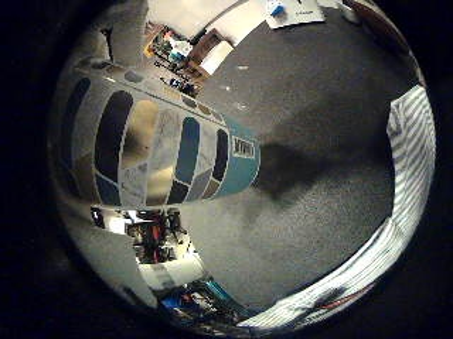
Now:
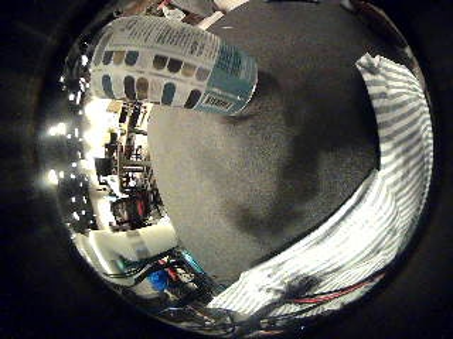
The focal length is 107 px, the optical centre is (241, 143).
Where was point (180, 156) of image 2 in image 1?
[213, 210]
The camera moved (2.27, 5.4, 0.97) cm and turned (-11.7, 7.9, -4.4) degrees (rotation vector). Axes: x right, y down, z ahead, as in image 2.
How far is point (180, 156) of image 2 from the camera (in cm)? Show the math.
Match in image 1: (213, 210)
Lens distortion: too large to triangulate
Estimated depth ≈ 15.7 cm
